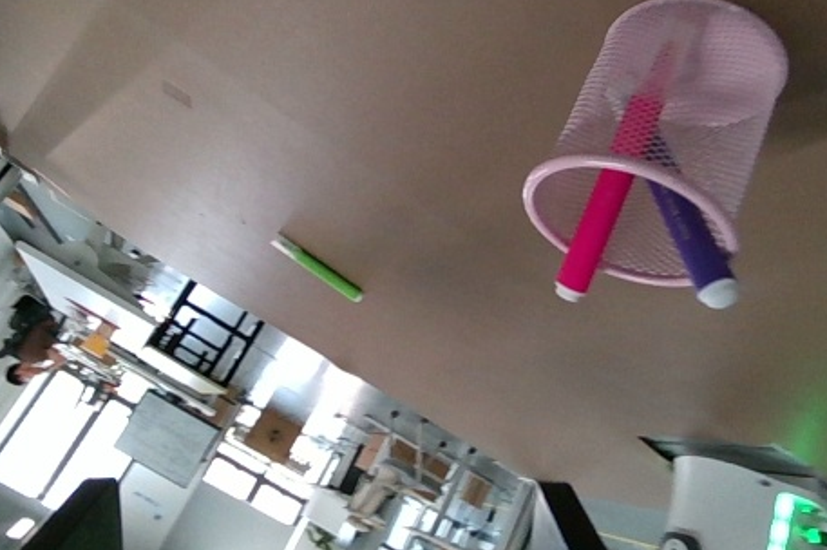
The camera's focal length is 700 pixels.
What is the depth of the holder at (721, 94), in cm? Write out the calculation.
Real size ≈ 12.7 cm
Edges: (606, 269), (733, 5)
Size in pixels = sqrt((733 - 606)^2 + (269 - 5)^2) = 293 px
Depth = focal length * real size / size in pixels = 700 * 12.7 / 293 = 30.3 cm
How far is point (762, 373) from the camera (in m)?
0.56
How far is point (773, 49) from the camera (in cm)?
28.9
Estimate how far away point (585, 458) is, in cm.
102.7
